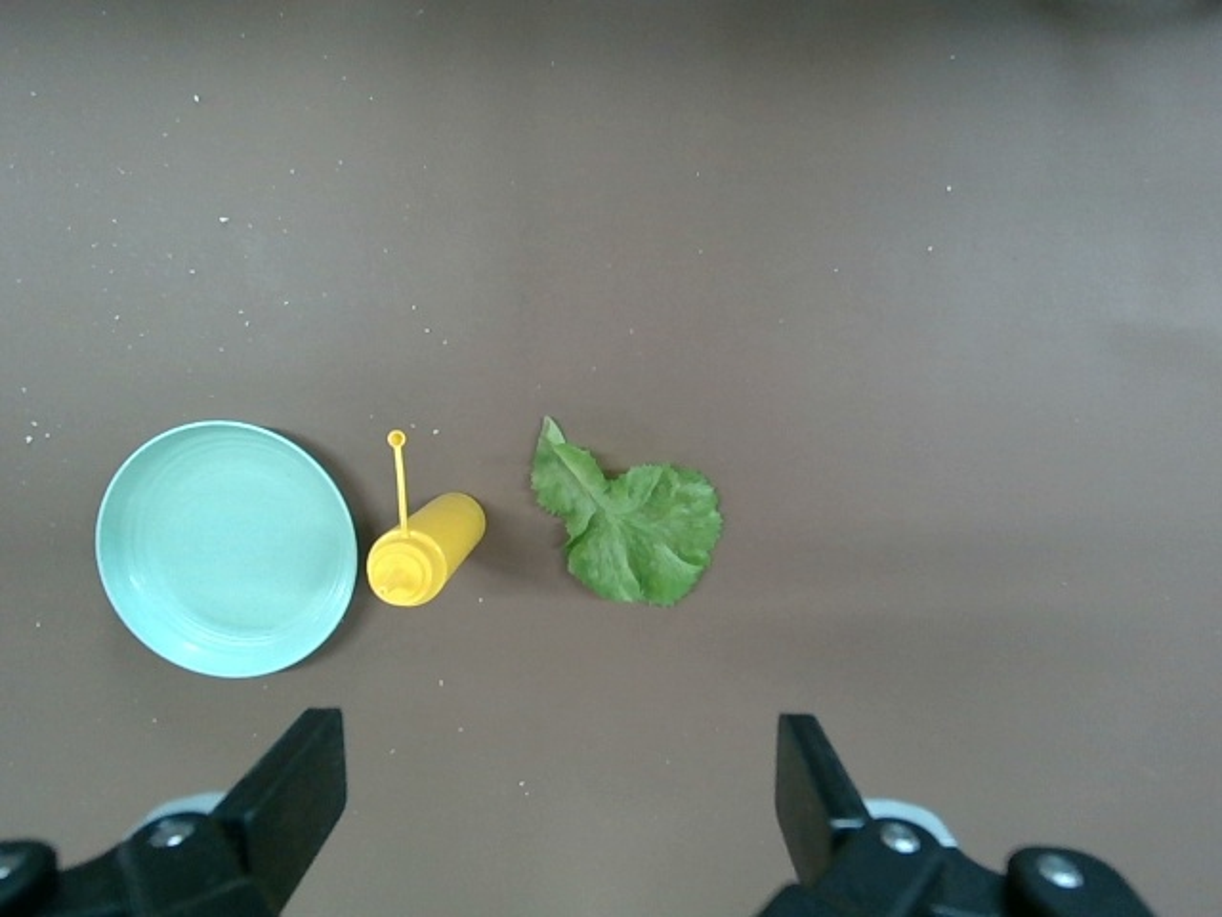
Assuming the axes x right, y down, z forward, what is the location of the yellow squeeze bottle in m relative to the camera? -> (-0.115, 0.054, 0.428)
